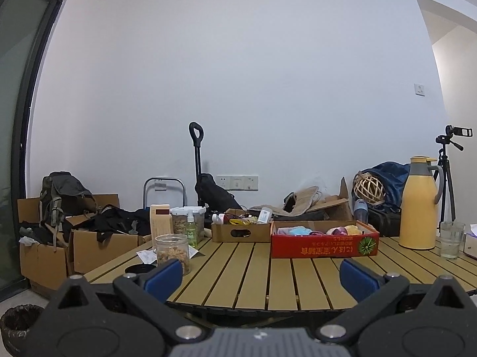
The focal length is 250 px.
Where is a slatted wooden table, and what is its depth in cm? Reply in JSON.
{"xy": [251, 275], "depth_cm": 57.1}
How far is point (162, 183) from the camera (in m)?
1.501
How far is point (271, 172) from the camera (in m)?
1.472
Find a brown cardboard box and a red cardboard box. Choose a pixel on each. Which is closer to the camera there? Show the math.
Brown cardboard box: pixel (241, 231), depth ≈ 88.0 cm
Red cardboard box: pixel (325, 247), depth ≈ 68.6 cm
Compare the depths: 68.6 < 88.0
Closer: red cardboard box
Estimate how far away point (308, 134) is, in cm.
144.1
